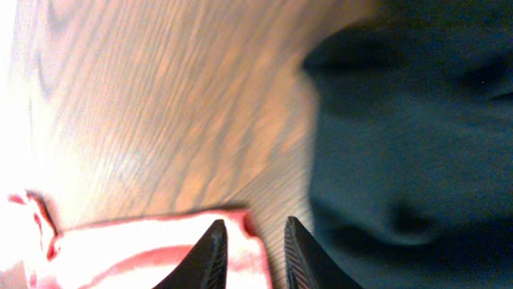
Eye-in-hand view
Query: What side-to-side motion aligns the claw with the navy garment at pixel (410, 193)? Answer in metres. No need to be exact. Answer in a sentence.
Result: Measured left/right from the fingertips, the navy garment sits 0.09 meters right.
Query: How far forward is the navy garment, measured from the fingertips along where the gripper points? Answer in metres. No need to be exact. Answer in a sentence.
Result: Measured along the approach axis, the fingertips are short of the navy garment by 0.05 meters.
